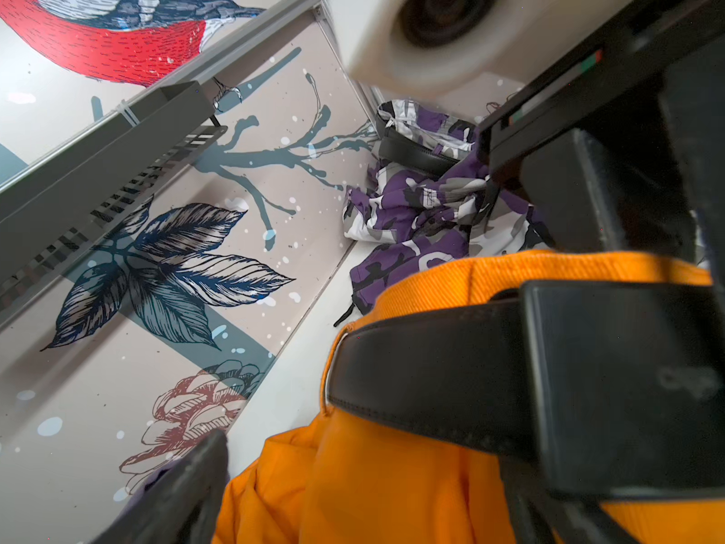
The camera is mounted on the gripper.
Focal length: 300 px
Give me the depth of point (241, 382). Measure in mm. About 583 mm.
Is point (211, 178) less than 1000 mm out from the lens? Yes.
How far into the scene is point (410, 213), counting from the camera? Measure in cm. About 55.2 cm from the camera.
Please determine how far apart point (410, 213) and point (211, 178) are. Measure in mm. I get 360 mm.
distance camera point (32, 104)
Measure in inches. Around 15.3 in.
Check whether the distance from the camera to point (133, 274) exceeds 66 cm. No.
